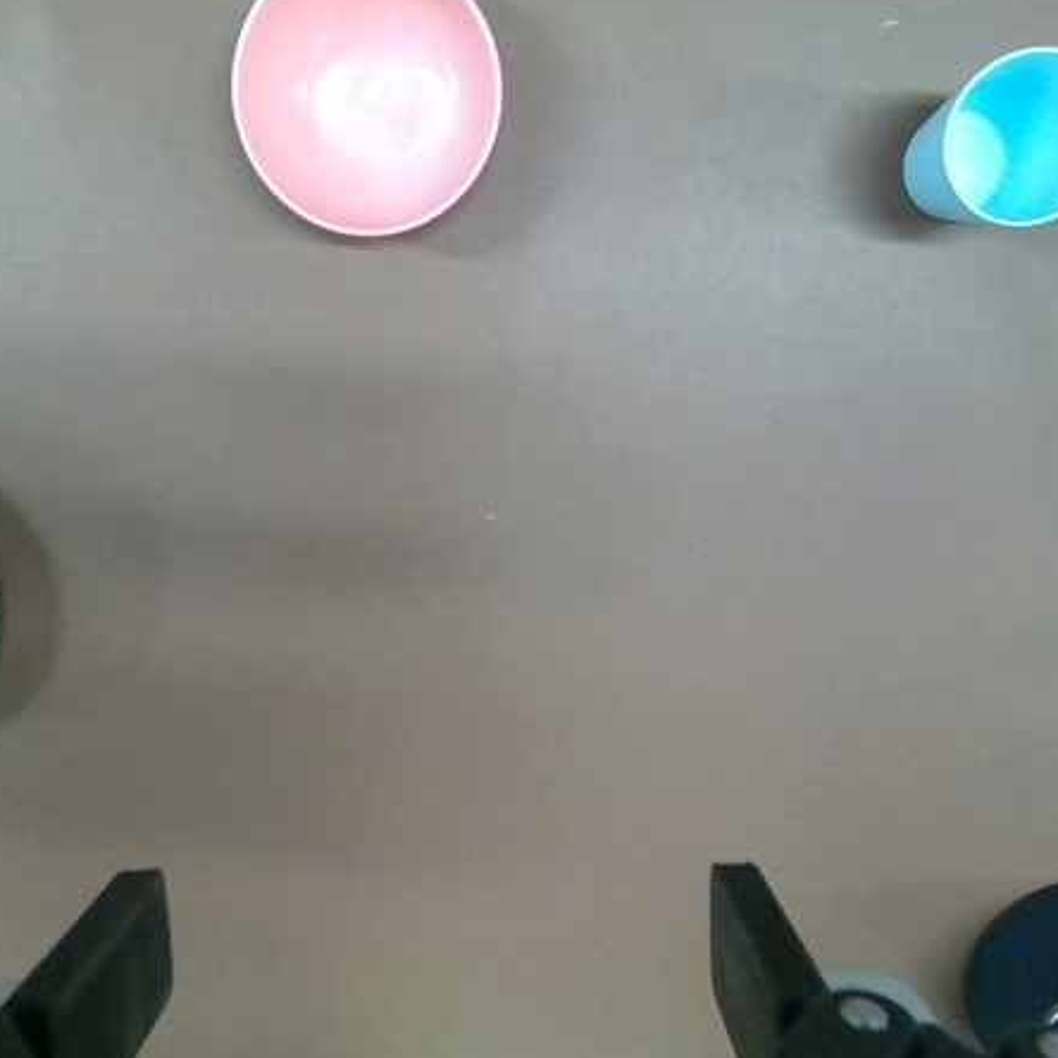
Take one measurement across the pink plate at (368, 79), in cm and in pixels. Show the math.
Actual size ≈ 13.7 cm
Opposite edges: (234, 101), (501, 101)
Size in pixels = 501 - 234 = 267 px
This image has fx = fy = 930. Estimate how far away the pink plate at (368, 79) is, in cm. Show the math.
Distance from the camera = focal length * actual size / size in pixels = 930 * 13.7 / 267 = 47.7 cm
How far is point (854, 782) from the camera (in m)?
0.59
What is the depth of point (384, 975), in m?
0.65
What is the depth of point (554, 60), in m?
0.50
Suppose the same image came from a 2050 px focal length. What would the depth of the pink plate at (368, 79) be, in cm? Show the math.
Distance from the camera = focal length * actual size / size in pixels = 2050 * 13.7 / 267 = 105.2 cm
